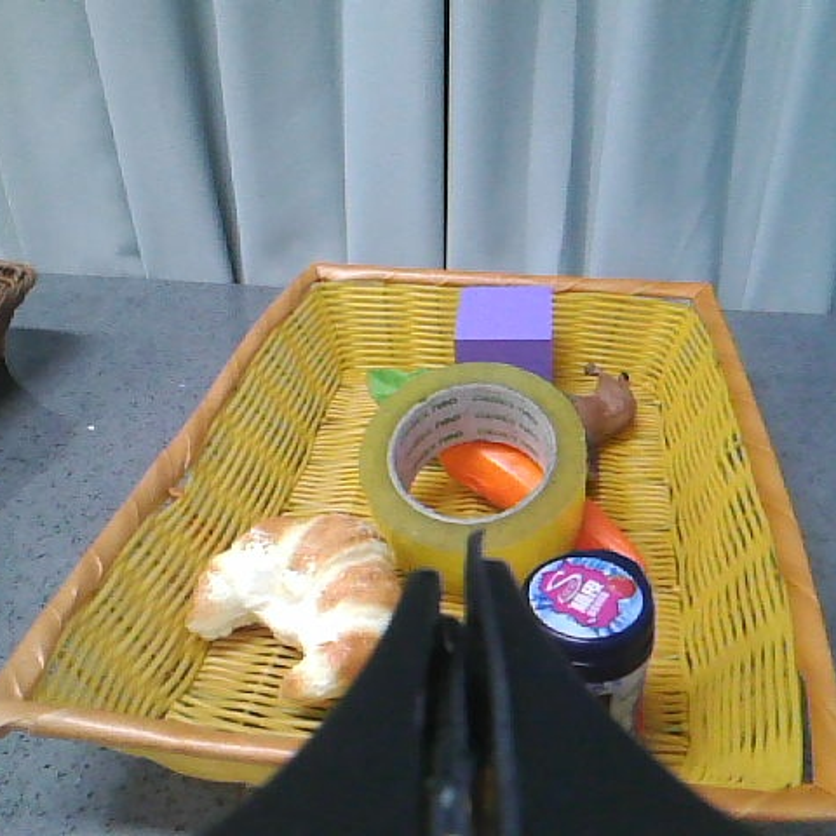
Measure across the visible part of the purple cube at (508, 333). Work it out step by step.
True size ≈ 5.9 cm
Edge pixels: (455, 333), (552, 333)
Apparent size = 552 - 455 = 97 px
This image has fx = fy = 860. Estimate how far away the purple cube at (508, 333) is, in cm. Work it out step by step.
Depth = focal length · true size / apparent size = 860 · 5.9 / 97 = 52.3 cm
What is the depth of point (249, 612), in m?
0.375
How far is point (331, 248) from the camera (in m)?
0.773
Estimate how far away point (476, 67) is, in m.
0.657
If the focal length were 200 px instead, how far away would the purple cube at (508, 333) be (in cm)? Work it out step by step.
Depth = focal length · true size / apparent size = 200 · 5.9 / 97 = 12.2 cm
